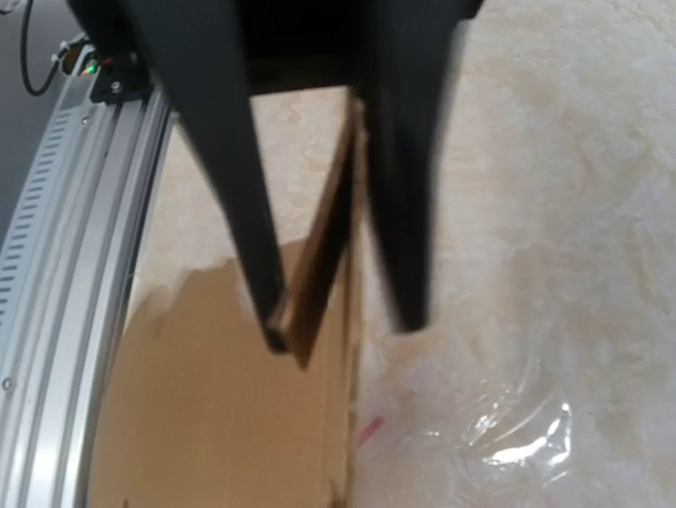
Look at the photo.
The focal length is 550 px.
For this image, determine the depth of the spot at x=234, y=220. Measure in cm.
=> 9.7
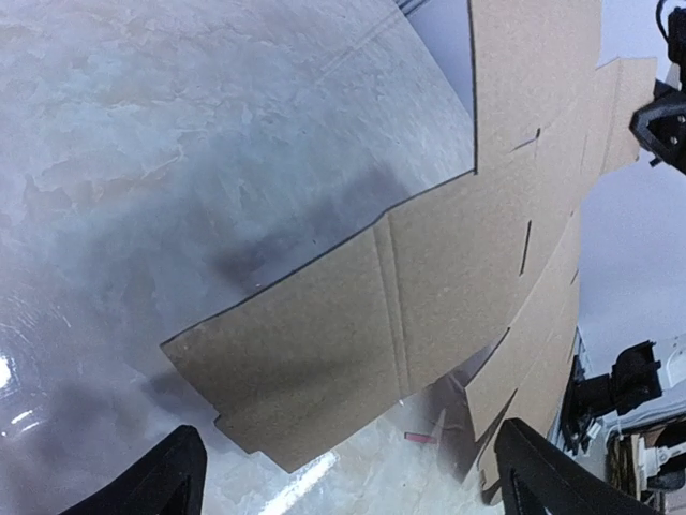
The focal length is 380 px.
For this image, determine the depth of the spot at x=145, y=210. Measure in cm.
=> 15.2
